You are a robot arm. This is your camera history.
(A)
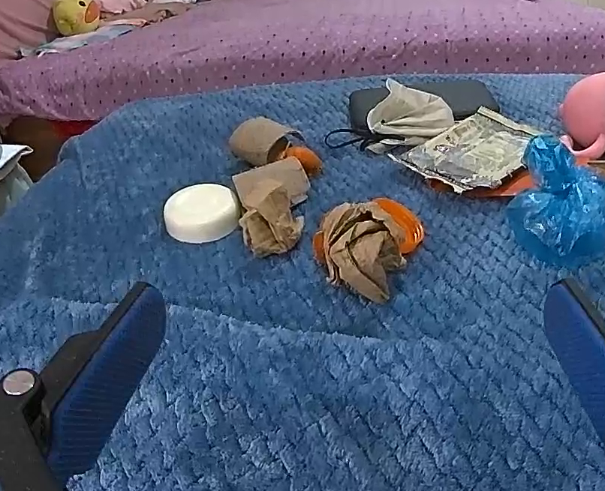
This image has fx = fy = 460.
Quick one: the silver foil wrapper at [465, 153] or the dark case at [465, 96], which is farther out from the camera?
the dark case
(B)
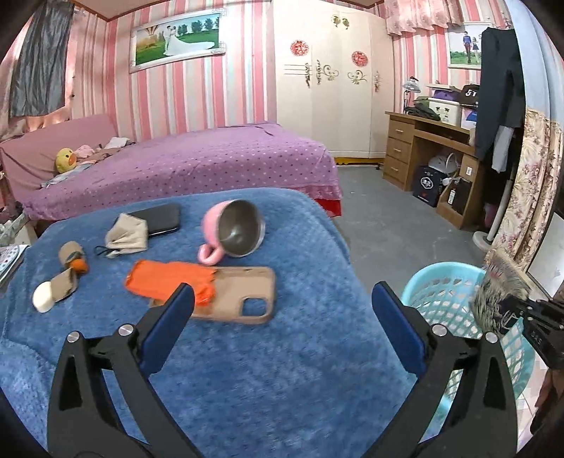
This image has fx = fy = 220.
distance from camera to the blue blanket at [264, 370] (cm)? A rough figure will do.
approximately 16 centimetres
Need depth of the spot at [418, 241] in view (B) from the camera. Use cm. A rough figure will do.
approximately 117 centimetres
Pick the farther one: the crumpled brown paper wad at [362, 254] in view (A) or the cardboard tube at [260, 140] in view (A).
the cardboard tube
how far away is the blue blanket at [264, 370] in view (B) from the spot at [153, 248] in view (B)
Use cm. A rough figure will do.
approximately 27 centimetres
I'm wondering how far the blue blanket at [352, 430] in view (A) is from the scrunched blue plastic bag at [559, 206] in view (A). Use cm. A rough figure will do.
approximately 17 centimetres
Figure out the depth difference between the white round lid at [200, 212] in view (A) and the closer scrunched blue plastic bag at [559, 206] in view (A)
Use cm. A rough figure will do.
approximately 10 centimetres
